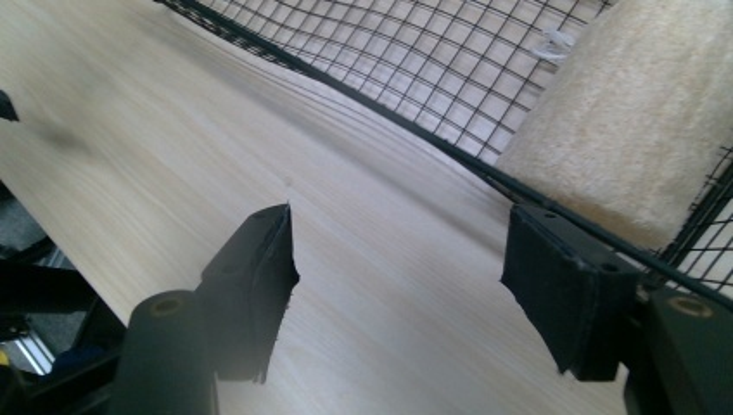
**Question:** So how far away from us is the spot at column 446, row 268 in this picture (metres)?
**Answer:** I'd estimate 0.195 m.

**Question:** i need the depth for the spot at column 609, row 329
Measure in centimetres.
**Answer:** 6.9 cm.

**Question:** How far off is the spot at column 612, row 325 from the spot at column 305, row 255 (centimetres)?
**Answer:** I'd say 17.5 cm.

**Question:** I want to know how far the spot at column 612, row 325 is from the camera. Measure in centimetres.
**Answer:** Roughly 6.9 cm from the viewpoint.

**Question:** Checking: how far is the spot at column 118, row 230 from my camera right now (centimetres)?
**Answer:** Looks like 27.7 cm.

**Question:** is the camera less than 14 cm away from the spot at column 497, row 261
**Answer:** No

